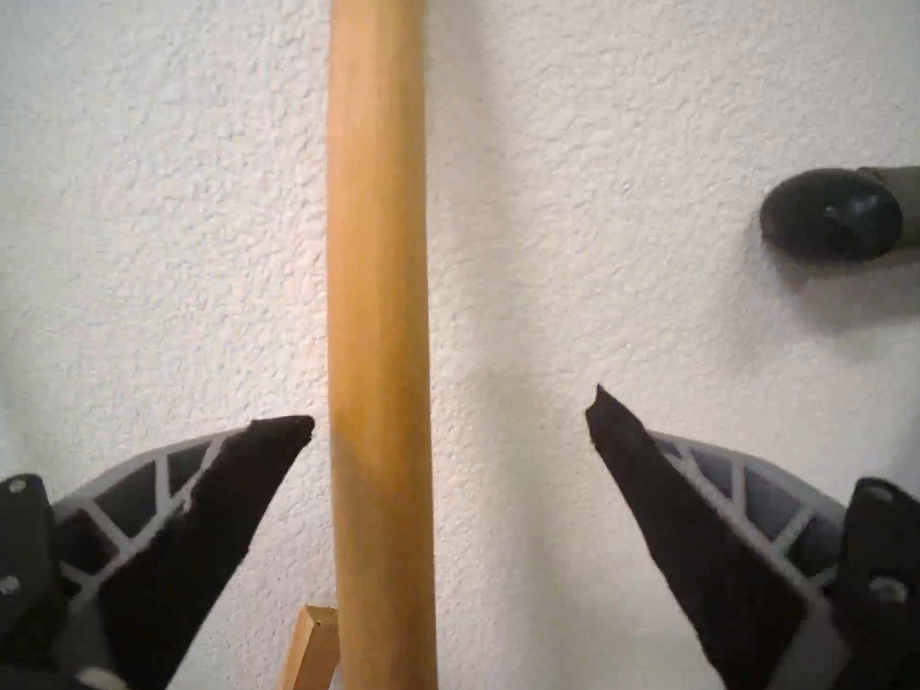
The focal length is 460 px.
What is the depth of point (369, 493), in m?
0.120
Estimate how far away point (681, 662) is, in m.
0.220
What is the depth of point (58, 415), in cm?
20.3
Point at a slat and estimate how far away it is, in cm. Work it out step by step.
Position in the image: (378, 234)
Opposite edges: (327, 311), (427, 309)
Size in pixels = √((427 − 327)² + (311 − 309)²) = 100 px
Real size ≈ 2.8 cm
Distance from the camera = focal length × real size ÷ size in pixels = 460 × 2.8 ÷ 100 = 12.9 cm
